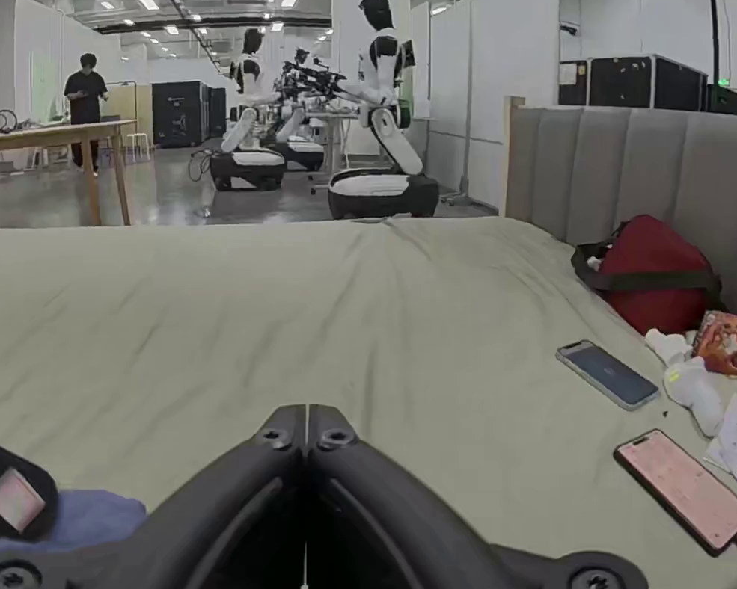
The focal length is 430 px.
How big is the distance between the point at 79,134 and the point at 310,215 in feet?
5.872

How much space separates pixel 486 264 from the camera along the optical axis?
879 millimetres

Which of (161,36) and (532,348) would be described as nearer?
(532,348)

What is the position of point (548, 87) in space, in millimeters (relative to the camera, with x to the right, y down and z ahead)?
(1210, -1283, 2383)

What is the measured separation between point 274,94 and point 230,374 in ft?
11.770

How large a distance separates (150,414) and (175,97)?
7.796 meters

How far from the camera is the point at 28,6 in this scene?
13.718ft

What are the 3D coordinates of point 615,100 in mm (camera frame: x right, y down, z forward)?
(2523, -1793, 3493)

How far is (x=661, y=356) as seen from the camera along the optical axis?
0.524 m

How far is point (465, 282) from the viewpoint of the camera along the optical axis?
0.782m

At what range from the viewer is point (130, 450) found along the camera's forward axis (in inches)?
13.66

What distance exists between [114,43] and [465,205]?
7151 millimetres

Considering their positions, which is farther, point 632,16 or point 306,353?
point 632,16

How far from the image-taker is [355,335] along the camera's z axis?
0.592 meters

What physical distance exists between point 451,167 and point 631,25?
5.473 metres

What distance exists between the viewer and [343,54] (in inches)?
208.50

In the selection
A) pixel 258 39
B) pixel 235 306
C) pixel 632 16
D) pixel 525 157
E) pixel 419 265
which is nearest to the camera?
pixel 235 306

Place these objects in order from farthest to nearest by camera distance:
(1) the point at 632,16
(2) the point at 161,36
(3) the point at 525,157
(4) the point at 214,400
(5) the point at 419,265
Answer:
(2) the point at 161,36 → (1) the point at 632,16 → (3) the point at 525,157 → (5) the point at 419,265 → (4) the point at 214,400

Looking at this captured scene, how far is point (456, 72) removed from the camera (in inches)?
130.97

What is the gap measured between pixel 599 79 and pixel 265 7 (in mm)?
6332

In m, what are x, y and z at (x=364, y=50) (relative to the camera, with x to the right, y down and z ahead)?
(0.011, -1.523, 2.370)

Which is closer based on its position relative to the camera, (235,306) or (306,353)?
(306,353)

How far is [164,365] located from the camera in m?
0.482
